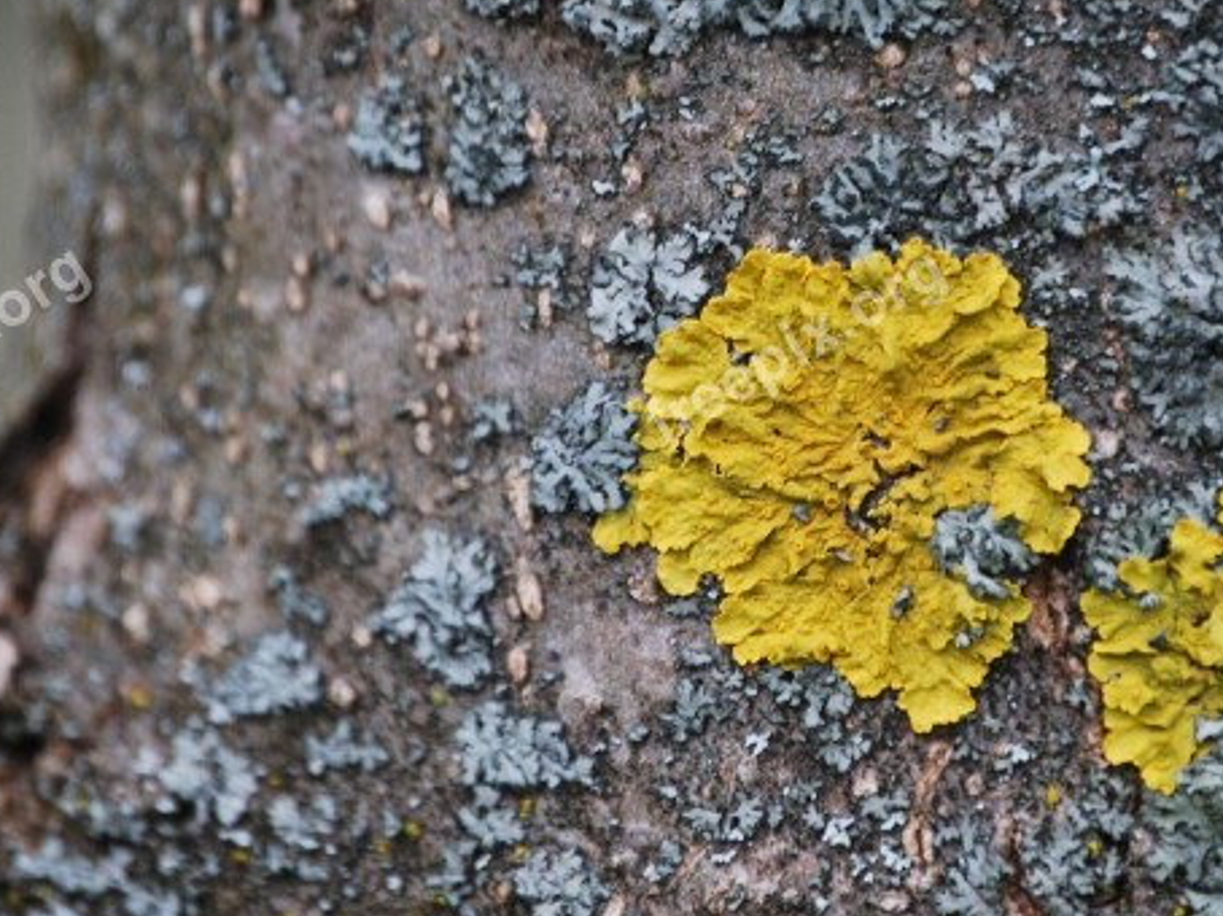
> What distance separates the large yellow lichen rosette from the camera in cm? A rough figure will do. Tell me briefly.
Around 21 centimetres.
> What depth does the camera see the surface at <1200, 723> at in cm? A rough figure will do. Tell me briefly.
About 21 centimetres from the camera.
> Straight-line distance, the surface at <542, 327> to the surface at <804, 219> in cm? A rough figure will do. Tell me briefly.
Looks like 3 centimetres.
